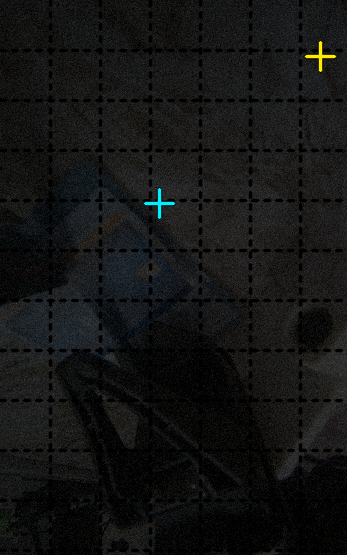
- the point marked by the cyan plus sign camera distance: 0.103 m
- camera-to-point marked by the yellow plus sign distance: 0.089 m
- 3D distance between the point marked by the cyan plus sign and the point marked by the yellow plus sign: 0.094 m
